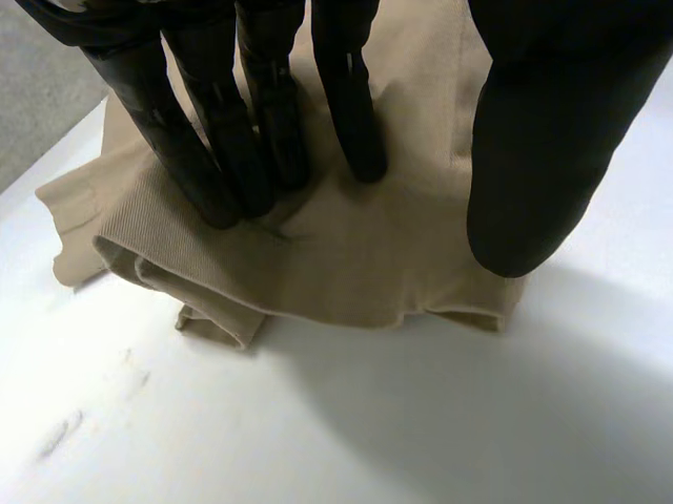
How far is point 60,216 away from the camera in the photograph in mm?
271

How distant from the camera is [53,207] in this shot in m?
0.27

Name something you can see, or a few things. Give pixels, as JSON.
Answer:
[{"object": "cloth", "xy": [347, 263]}]
